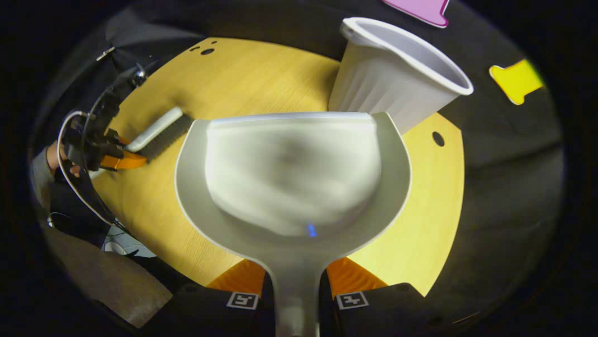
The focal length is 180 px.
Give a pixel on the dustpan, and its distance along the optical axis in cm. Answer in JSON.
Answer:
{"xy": [291, 183], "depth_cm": 17.0}

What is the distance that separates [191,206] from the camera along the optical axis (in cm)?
13.1

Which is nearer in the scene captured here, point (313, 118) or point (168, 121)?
point (313, 118)

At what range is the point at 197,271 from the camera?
25.1cm

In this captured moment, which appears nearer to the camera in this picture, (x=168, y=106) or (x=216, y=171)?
(x=216, y=171)

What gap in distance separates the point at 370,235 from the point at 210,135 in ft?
0.634

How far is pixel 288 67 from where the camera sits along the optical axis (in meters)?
0.453

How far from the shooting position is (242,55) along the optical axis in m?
0.470

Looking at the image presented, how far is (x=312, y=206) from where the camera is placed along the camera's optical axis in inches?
6.44

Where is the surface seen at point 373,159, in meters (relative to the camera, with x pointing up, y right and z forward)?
(0.011, 0.076, 0.173)

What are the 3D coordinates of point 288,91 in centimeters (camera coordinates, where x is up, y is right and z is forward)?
(22.2, -2.6, 41.7)

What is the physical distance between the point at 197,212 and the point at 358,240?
0.437ft

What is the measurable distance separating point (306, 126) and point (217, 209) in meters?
0.130

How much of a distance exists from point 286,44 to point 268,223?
0.654 m

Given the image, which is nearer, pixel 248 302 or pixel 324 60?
pixel 248 302

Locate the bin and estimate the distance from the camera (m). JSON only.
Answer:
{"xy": [391, 84], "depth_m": 0.206}

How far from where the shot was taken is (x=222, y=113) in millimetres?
379

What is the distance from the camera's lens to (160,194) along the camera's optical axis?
11.64 inches

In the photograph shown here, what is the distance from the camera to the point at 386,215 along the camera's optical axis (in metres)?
0.128
